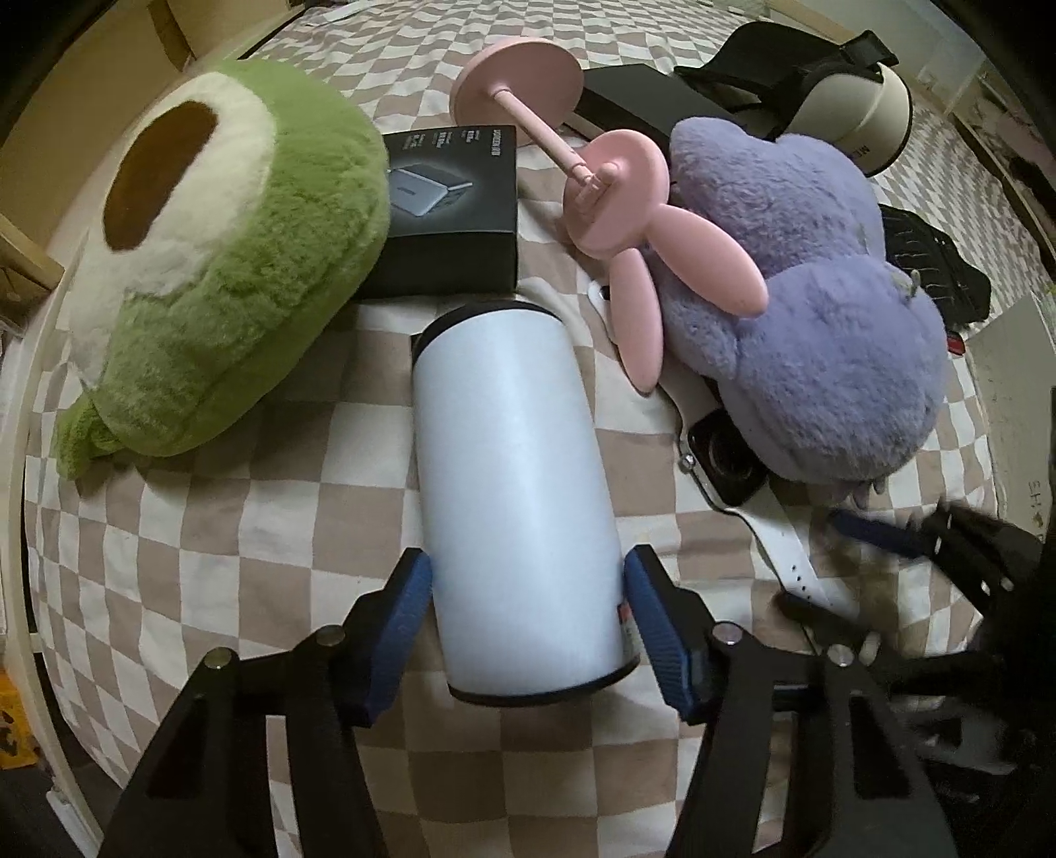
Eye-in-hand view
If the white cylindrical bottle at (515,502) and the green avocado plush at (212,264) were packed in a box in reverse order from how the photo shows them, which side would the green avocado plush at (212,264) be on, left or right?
Right.
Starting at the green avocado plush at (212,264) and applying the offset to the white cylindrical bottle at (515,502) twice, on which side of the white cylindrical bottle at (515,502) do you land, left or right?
Right.
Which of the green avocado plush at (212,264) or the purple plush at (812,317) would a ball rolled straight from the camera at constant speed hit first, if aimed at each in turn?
The green avocado plush.
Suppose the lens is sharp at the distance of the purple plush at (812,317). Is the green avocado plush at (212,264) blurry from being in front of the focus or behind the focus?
In front of the focus.
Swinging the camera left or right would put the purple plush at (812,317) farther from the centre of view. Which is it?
Left.
